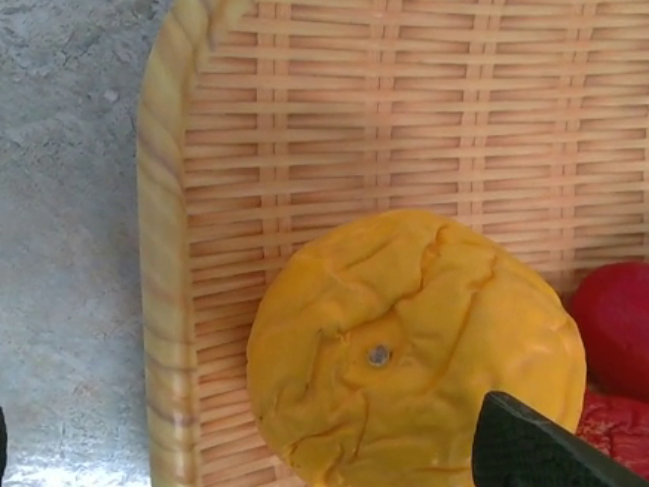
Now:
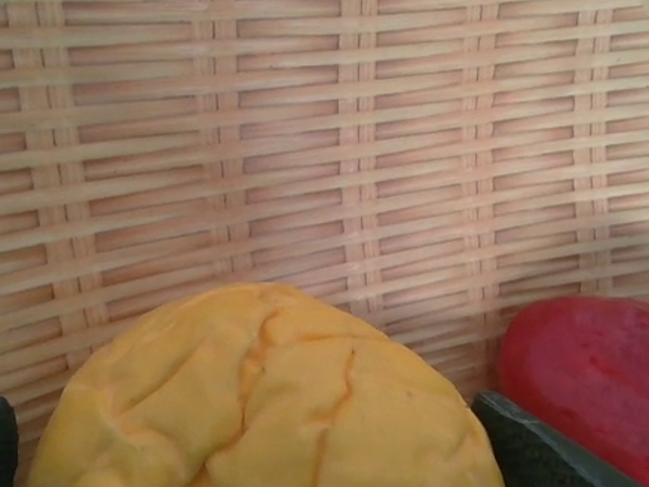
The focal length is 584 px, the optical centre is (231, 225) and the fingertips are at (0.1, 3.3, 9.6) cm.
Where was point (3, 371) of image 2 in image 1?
[226, 250]
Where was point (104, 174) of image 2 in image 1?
[300, 125]
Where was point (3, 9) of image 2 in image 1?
[257, 5]
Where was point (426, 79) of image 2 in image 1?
[531, 81]
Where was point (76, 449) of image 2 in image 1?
[307, 289]
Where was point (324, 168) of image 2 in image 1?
[448, 141]
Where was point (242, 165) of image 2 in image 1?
[391, 131]
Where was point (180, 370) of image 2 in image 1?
[382, 250]
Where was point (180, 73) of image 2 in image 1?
[357, 60]
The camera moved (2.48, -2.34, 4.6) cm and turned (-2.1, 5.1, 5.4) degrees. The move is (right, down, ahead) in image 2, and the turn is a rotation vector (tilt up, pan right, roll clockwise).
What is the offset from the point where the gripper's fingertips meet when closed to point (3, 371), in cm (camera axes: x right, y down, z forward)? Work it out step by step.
In image 1: (226, 250)
Lens distortion: small
Corrected for the turn = (226, 250) rotated by (2.1, -5.1, -5.4) degrees = (175, 231)
Disparity in x = 175 - 3 = 172 px
Pixels from centre = 175 - 231 = -56 px
Depth = (focal length * move right - pixels from centre * move ahead) / disparity = (584 * 2.48 - (-56) * 4.6) / 172 = (1448.32 - (-257.6)) / 172 = 1705.92 / 172 = 9.9 cm
Right of the camera = (x - centre x) * depth / focal length = (3 - 231) * 9.9 / 584 = -3.9 cm
Down from the camera = (y - centre y) * depth / focal length = (371 - 225) * 9.9 / 584 = 2.5 cm
Offset = (right, down, depth) - fingertips = (-3.9, 2.5, 9.9) - (0.1, 3.3, 9.6) = (-4.0, -0.8, 0.3) cm
If I closed now, would that point be between the fingertips? maybe
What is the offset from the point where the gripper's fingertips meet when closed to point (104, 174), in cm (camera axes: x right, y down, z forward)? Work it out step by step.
In image 1: (300, 125)
Lens distortion: small
Corrected for the turn = (300, 125) rotated by (2.1, -5.1, -5.4) degrees = (237, 100)
Disparity in x = 237 - 104 = 133 px
Pixels from centre = 237 - 231 = 6 px
Depth = (focal length * move right - pixels from centre * move ahead) / disparity = (584 * 2.48 - 6 * 4.6) / 133 = (1448.32 - 27.6) / 133 = 1420.72 / 133 = 10.7 cm
Right of the camera = (x - centre x) * depth / focal length = (104 - 231) * 10.7 / 584 = -2.3 cm
Down from the camera = (y - centre y) * depth / focal length = (174 - 225) * 10.7 / 584 = -0.9 cm
Offset = (right, down, depth) - fingertips = (-2.3, -0.9, 10.7) - (0.1, 3.3, 9.6) = (-2.4, -4.2, 1.1) cm
If I closed now, would that point be between the fingertips? no
